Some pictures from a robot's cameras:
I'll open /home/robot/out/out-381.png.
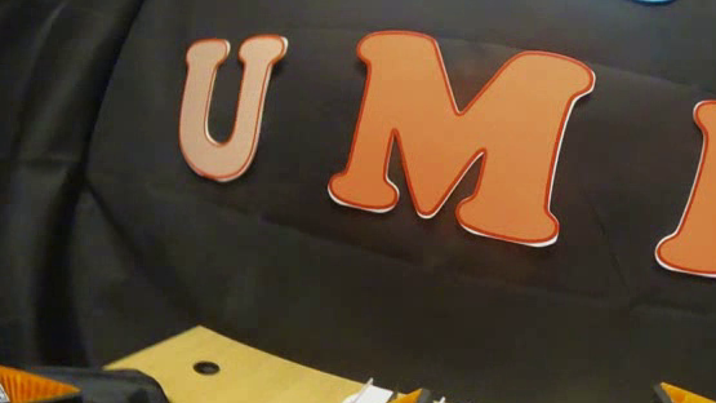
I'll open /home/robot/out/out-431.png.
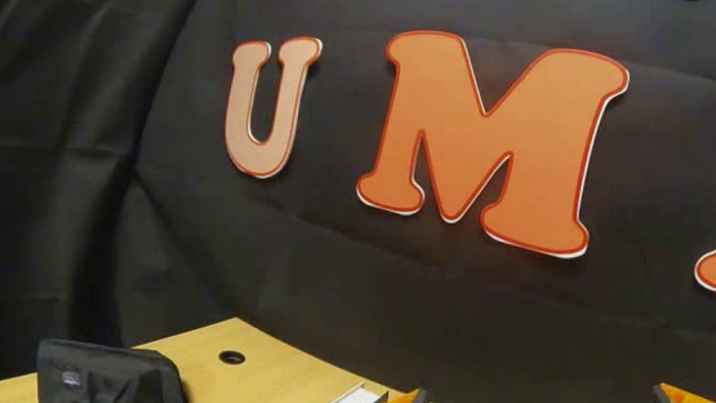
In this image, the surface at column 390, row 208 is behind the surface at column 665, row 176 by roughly 0.233m.
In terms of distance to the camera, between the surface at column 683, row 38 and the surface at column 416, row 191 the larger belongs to the surface at column 416, row 191.
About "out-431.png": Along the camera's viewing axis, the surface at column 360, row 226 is 0.641m out.
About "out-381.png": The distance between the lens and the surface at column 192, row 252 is 0.776m.
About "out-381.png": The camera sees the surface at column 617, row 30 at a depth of 0.413m.
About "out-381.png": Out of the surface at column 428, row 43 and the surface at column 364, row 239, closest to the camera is the surface at column 428, row 43.
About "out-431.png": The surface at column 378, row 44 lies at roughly 0.586m from the camera.
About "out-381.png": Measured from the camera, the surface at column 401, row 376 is 0.650m away.
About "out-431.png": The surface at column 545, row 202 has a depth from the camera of 0.451m.
